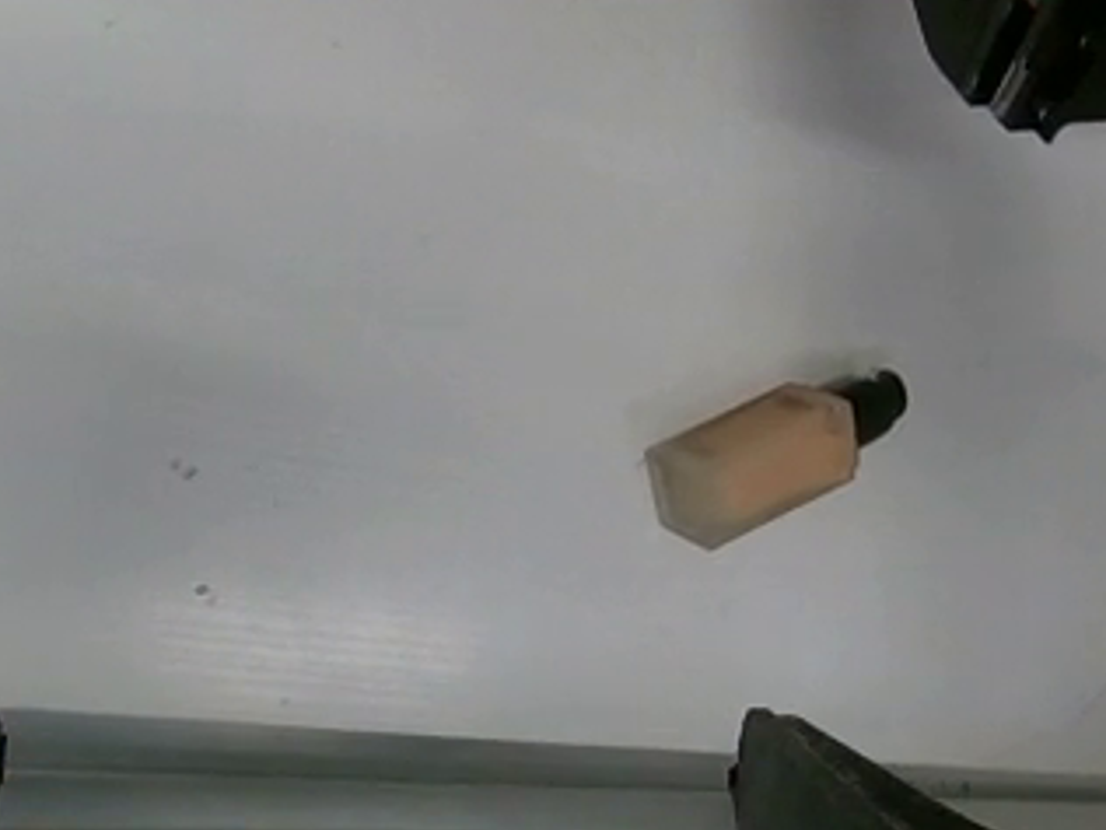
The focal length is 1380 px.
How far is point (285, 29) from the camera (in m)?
0.385
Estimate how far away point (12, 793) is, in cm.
44.1
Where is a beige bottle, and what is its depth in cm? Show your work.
Pixel: (782, 450)
Opposite edges: (660, 510), (904, 387)
Span in pixels = √((904 − 660)² + (510 − 387)²) = 273 px
Actual span ≈ 10.2 cm
Depth = focal length × actual span ÷ span in pixels = 1380 × 10.2 ÷ 273 = 51.6 cm
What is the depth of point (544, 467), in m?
0.470
